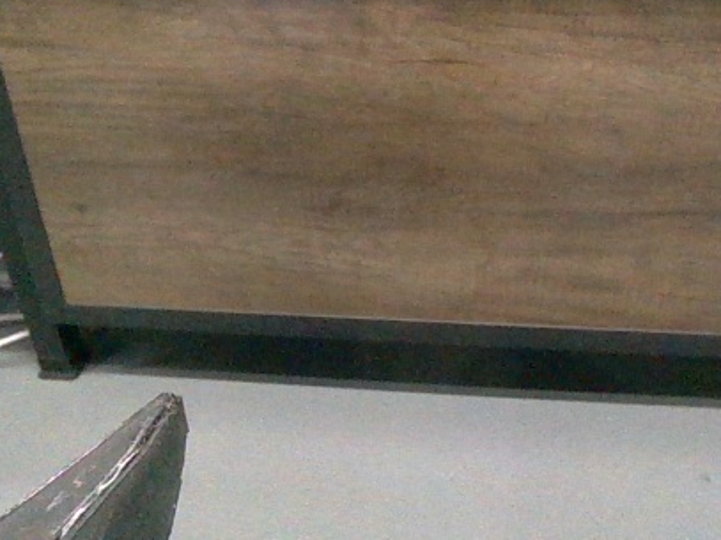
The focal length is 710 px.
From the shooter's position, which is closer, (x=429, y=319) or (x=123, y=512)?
(x=123, y=512)

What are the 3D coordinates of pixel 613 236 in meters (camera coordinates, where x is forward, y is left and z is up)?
(0.671, -0.247, 0.033)

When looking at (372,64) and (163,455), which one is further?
(372,64)

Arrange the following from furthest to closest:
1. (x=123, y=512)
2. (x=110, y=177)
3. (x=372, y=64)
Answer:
(x=110, y=177), (x=372, y=64), (x=123, y=512)

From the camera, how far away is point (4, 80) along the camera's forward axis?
67.4 centimetres

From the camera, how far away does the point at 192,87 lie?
2.131ft

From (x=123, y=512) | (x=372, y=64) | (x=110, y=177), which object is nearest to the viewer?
(x=123, y=512)

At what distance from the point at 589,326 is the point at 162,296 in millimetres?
464

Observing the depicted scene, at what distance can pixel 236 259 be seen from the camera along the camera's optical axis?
748 mm

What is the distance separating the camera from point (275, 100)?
0.644 m

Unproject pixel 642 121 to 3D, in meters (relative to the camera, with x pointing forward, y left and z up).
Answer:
(0.605, -0.249, 0.132)

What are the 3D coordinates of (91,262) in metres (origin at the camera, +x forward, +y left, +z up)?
(0.779, 0.289, 0.008)

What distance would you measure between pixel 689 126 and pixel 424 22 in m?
0.251

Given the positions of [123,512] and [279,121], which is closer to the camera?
[123,512]

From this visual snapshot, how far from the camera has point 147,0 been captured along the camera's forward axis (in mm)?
613

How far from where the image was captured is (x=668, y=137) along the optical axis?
0.609 metres

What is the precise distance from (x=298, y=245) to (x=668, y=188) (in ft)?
1.195

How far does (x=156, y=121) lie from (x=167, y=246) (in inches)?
5.53

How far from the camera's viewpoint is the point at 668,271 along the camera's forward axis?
2.241 ft

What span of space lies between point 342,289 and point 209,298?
148 millimetres

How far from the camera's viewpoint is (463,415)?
31.06 inches

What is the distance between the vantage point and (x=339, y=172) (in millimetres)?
676
